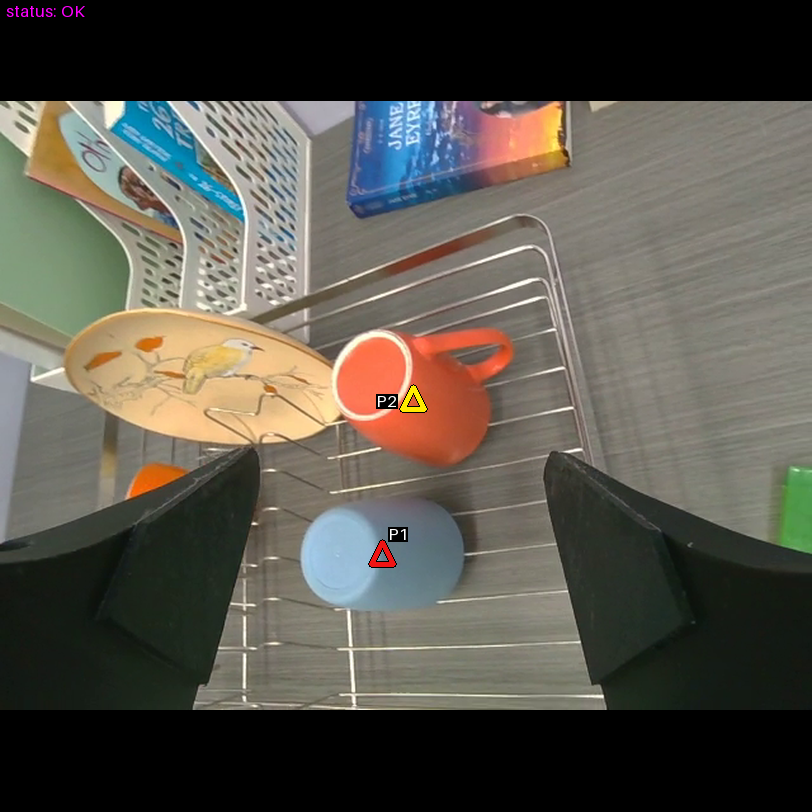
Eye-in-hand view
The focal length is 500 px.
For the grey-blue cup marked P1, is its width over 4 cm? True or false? True
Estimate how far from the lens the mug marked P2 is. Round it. 28 cm
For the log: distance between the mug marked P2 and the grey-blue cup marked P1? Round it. 9 cm
